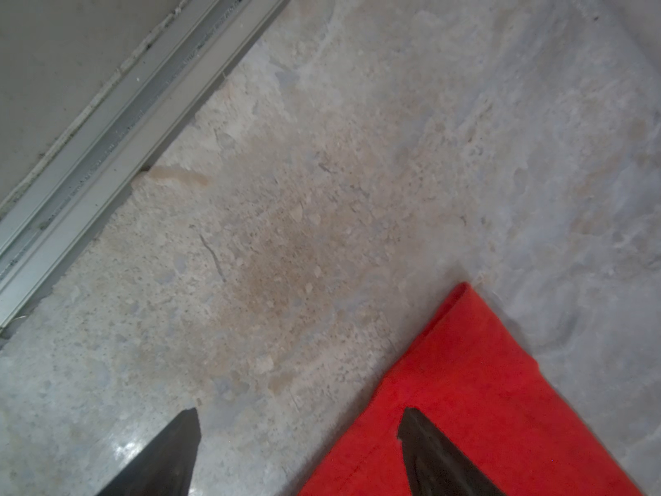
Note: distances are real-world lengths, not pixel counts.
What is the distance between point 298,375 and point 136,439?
0.07 metres

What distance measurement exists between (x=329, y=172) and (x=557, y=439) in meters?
0.15

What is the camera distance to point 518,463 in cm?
13.2

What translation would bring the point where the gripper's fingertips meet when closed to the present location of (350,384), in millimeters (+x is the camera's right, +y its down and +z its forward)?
(18, -1, 26)

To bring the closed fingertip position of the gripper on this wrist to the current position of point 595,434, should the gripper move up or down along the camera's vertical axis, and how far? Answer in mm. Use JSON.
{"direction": "down", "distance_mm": 27}

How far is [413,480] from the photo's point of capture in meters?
0.09

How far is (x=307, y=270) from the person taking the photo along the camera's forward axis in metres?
0.12

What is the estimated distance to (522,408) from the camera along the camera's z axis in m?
0.13

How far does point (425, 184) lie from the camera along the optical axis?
4.90 inches

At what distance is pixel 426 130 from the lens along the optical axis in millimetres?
125

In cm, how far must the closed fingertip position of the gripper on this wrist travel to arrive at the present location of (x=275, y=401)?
2.4

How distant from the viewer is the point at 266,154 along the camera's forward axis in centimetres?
11.3

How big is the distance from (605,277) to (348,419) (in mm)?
133

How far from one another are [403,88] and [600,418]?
0.551ft

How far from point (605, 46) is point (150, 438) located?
249mm

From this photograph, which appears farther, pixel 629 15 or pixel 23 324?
pixel 629 15

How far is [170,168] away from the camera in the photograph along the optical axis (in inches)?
4.17

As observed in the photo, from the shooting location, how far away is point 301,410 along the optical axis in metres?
0.11

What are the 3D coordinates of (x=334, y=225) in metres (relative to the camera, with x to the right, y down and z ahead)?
(0.001, -0.009, 0.117)

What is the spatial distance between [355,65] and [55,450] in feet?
0.61

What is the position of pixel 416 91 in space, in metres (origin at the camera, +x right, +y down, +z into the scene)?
(0.035, -0.062, 0.124)

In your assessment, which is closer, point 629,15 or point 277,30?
point 277,30

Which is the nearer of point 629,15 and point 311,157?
point 311,157

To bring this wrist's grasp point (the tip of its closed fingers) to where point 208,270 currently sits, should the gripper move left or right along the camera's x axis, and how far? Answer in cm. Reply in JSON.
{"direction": "left", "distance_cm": 3.9}

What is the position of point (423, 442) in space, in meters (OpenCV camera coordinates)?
(0.026, 0.051, 0.078)
